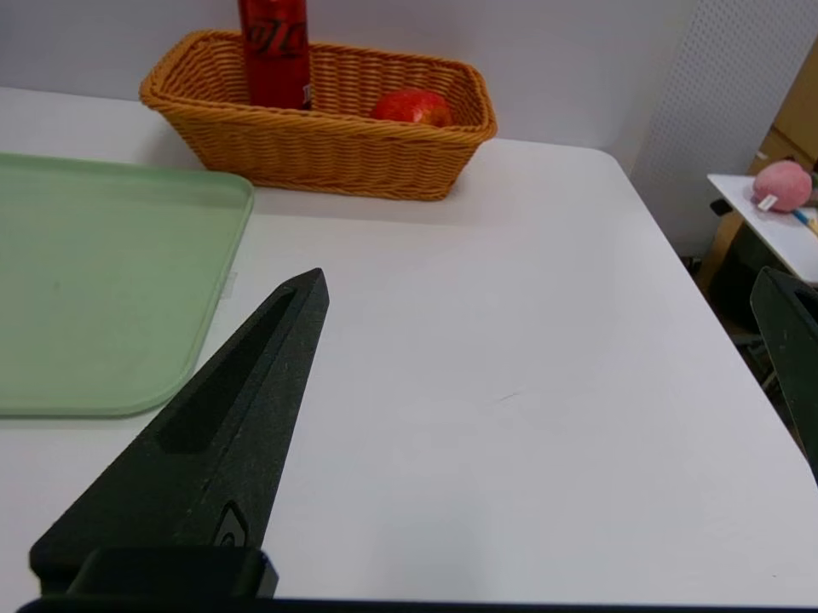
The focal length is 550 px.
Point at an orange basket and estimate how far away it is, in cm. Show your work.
Pixel: (320, 150)
Opposite edges: (140, 94), (487, 139)
Size in pixels = sqrt((487 - 140)^2 + (139 - 94)^2) = 350 px
True size: about 27.3 cm
Distance = focal length * true size / size in pixels = 550 * 27.3 / 350 = 42.9 cm
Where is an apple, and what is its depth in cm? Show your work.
Pixel: (407, 105)
Opposite edges: (378, 102), (450, 110)
Size in pixels = sqrt((450 - 378)^2 + (110 - 102)^2) = 72 px
True size: about 6.7 cm
Distance = focal length * true size / size in pixels = 550 * 6.7 / 72 = 51.2 cm
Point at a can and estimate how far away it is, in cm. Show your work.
Pixel: (279, 90)
Opposite edges: (245, 56), (309, 52)
Size in pixels = sqrt((309 - 245)^2 + (56 - 52)^2) = 64 px
True size: about 5.5 cm
Distance = focal length * true size / size in pixels = 550 * 5.5 / 64 = 47.3 cm
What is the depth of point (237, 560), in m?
0.057
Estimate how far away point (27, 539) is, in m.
0.258
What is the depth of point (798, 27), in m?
1.279
